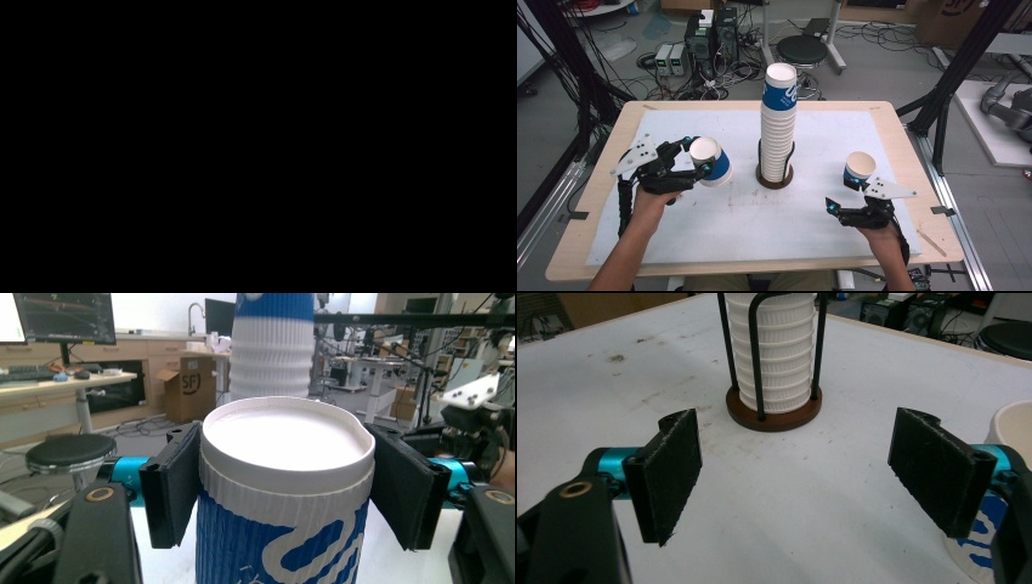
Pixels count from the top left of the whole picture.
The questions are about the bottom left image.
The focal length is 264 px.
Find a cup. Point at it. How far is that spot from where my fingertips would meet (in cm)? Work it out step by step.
Where the fingertips would meet: pixel (281, 452), depth ≈ 11.2 cm
Cup: pixel (286, 493), depth ≈ 7.0 cm
Ahead = object depth − fingertip depth = 7.0 − 11.2 = -4.2 cm
Right of the fingertips ≈ -0.3 cm
Down from the fingertips ≈ 0.8 cm
Total distance = √(ahead² + right² + down²) = √((-4.2)² + (-0.3)² + 0.8²) = 4.3 cm
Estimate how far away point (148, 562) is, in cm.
31.4
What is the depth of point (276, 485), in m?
0.070
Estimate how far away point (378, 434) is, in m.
0.093
